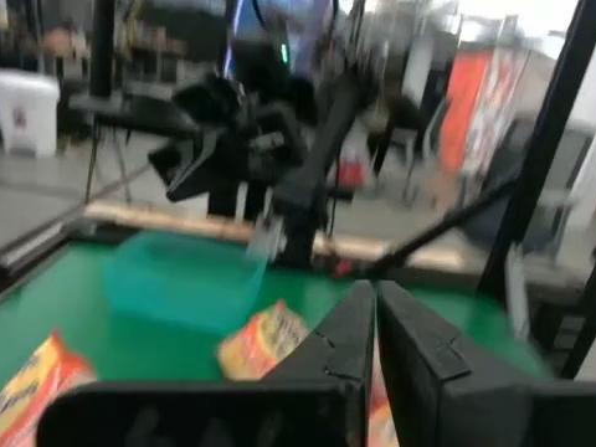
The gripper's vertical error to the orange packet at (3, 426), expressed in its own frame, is one hundred seventy-six millimetres down.
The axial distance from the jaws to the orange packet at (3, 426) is one hundred twenty-two millimetres.
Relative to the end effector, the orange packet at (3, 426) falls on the left.
